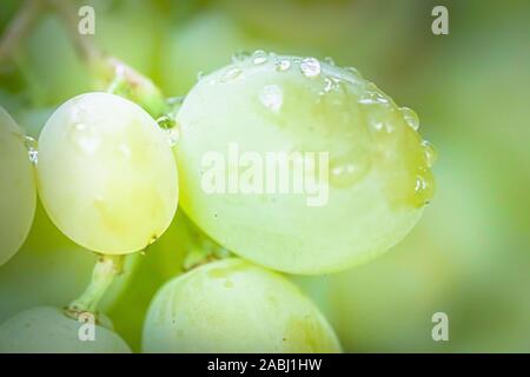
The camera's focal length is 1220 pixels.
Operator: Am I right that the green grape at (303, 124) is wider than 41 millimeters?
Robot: no
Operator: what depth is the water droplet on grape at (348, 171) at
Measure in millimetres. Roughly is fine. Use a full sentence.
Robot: The range from the camera to the water droplet on grape at (348, 171) is 109 millimeters.
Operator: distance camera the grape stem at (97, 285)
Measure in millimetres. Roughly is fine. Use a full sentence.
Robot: From the lens, the grape stem at (97, 285) is about 113 millimeters away.
